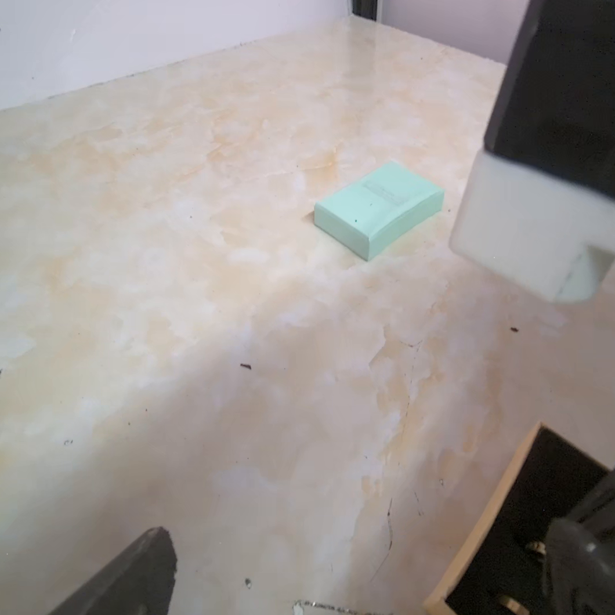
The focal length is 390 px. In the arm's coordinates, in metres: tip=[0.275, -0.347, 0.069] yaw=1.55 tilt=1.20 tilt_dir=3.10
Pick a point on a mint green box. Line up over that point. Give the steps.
Mint green box: pixel (392, 201)
Where the gripper would land: (349, 599)
Offset right in the picture ≈ 0.028 m
Offset up in the picture ≈ 0.211 m
Picture right, in the arm's axes = (cos(yaw), sin(yaw)) = (cos(1.55), sin(1.55)) = (0.021, 1.000)
Picture up, in the arm's axes = (-sin(yaw), cos(yaw)) = (-1.000, 0.021)
Move = offset right × picture right + offset up × picture up = 0.028 × (0.021, 1.000) + 0.211 × (-1.000, 0.021) = (-0.210, 0.032) m
New position = tip + move = (0.275, -0.347) + (-0.210, 0.032) = (0.065, -0.315) m
Length of the move = √((-0.210)² + 0.032²) = 0.212 m
Lined up already (within 0.02 m)? 0.212 ≥ 0.02, so no
